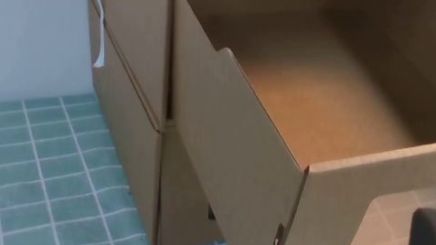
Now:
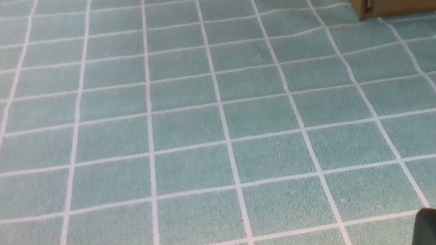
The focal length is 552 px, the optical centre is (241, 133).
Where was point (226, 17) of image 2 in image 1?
out of view
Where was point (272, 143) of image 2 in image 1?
out of view
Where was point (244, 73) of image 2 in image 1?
out of view
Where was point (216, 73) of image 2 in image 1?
out of view
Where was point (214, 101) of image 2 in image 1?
out of view
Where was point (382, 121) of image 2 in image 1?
out of view
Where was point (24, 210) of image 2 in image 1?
out of view
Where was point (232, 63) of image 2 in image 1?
out of view
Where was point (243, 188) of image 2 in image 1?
out of view
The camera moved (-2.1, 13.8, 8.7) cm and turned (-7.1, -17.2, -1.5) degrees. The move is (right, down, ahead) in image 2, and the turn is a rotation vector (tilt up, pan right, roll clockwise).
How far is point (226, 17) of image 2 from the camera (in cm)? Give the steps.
In image 1: out of view, so can't triangulate
Estimated depth ~ 45.4 cm
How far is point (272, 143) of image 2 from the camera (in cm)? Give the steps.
In image 1: out of view, so can't triangulate
Estimated depth ~ 33.3 cm
